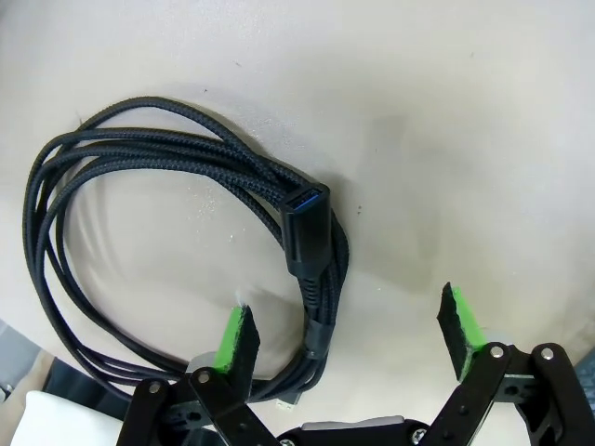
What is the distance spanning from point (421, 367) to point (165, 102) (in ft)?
0.641

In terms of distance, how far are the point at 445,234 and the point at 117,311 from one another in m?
0.184

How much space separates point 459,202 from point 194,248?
120mm

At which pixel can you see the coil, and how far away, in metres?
[139, 153], 0.121 metres

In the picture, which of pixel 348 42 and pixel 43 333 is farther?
pixel 43 333

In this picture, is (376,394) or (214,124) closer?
(214,124)

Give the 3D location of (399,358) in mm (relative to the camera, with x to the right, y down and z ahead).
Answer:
(59, 76, 181)

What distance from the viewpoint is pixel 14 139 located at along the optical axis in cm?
12.7

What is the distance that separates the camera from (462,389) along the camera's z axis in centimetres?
7.6

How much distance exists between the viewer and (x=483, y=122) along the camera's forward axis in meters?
0.115

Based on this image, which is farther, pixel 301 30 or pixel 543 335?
pixel 543 335

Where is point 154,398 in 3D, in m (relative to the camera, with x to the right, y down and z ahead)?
(-0.044, 0.052, 0.087)

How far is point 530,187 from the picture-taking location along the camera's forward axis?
12.6 cm

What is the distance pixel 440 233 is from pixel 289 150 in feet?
0.244

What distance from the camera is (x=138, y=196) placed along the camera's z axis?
0.140m

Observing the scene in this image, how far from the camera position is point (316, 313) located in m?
0.145

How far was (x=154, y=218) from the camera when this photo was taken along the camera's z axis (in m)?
0.145

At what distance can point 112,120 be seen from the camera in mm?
123
